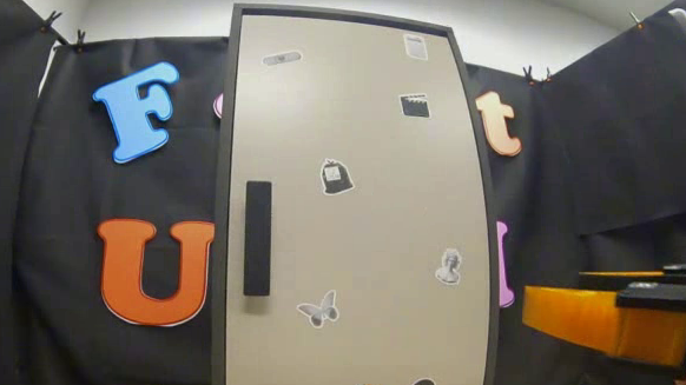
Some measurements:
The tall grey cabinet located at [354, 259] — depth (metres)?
0.451 metres
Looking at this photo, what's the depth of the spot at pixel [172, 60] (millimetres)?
1045 millimetres
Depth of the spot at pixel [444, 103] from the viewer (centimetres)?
55.8 centimetres
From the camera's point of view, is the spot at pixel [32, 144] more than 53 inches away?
No
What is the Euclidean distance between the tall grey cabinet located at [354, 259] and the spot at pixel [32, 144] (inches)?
37.6 inches
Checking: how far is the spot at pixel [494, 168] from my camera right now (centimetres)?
112.0 centimetres
